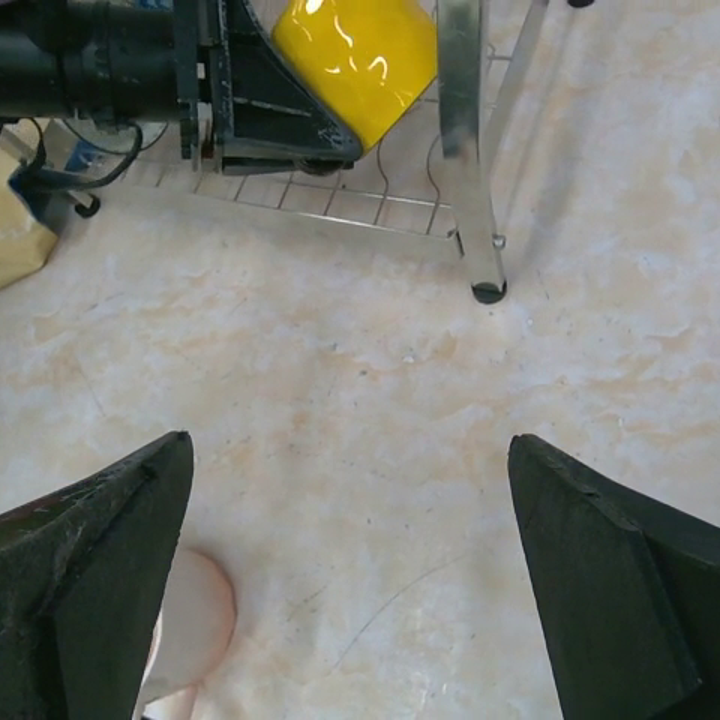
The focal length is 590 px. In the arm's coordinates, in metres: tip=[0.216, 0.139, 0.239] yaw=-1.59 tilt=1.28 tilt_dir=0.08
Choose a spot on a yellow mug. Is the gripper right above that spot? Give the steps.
Yellow mug: at (363, 53)
Going straight down, the gripper lands at: (466, 538)
Offset right in the image ≈ -0.023 m
Offset up in the image ≈ 0.241 m
Image right, in the arm's axes = (cos(yaw), sin(yaw)) = (cos(-1.59), sin(-1.59)) = (-0.019, -1.000)
Image up, in the arm's axes = (-sin(yaw), cos(yaw)) = (1.000, -0.019)
Move = offset right · image right + offset up · image up = -0.023 · (-0.019, -1.000) + 0.241 · (1.000, -0.019) = (0.241, 0.018) m
Target = tip + move = (0.216, 0.139) + (0.241, 0.018) = (0.457, 0.157) m
Length of the move = √(0.241² + 0.018²) = 0.242 m
Lined up (within 0.02 m)? 0.242 ≥ 0.02, so no
